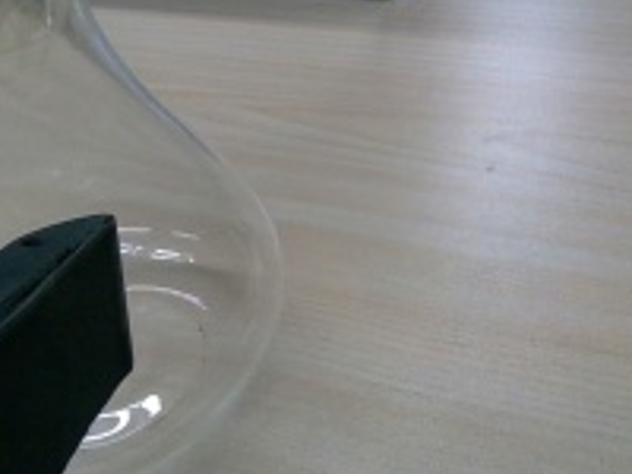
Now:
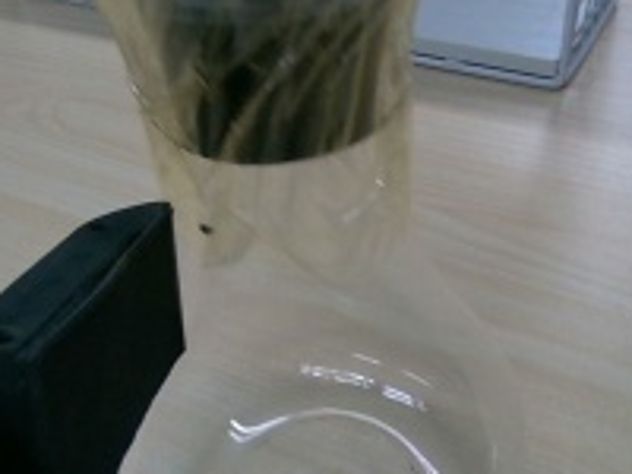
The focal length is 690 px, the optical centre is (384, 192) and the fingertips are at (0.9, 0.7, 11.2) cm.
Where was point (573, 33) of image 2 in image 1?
out of view
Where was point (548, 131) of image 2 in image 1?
[375, 33]
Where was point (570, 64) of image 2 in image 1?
out of view
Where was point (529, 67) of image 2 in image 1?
out of view
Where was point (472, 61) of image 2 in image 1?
out of view
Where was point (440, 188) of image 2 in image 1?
[259, 91]
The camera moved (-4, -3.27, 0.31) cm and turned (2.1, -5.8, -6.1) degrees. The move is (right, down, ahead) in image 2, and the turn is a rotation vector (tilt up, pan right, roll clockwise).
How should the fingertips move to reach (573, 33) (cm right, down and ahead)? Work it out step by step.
Same point in image 1: out of view, so can't triangulate
Depth ≈ 33.0 cm
Right of the camera = (x − centre x) × depth / focal length = (573 − 384) × 33.0 / 690 = 9.0 cm
Down from the camera = (y − centre y) × depth / focal length = (33 − 192) × 33.0 / 690 = -7.6 cm
From the fingertips = (right, down, depth) − fingertips = (9.0, -7.6, 33.0) − (0.9, 0.7, 11.2) = (8.1, -8.3, 21.8) cm
Is that point where the fingertips would close? no
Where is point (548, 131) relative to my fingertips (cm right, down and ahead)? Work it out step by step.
Same point in image 1: (375, 33)
Lens distortion: small
Without the rotation = (375, 33) rotated by (-2.1, 5.8, 6.1) degrees = (460, 62)
Disparity in x = 460 − 548 = -88 px
Pixels from centre = 460 − 384 = 76 px
Depth = (focal length × move right − pixels from centre × move ahead) / disparity = (690 × (-4) − 76 × 0.31) / (-88) = (-2760 − 23.56) / (-88) = -2783.56 / (-88) = 31.6 cm
Right of the camera = (x − centre x) × depth / focal length = (548 − 384) × 31.6 / 690 = 7.5 cm
Down from the camera = (y − centre y) × depth / focal length = (131 − 192) × 31.6 / 690 = -2.8 cm
From the fingertips = (right, down, depth) − fingertips = (7.5, -2.8, 31.6) − (0.9, 0.7, 11.2) = (6.6, -3.5, 20.4) cm
Is that point where the fingertips would close? no
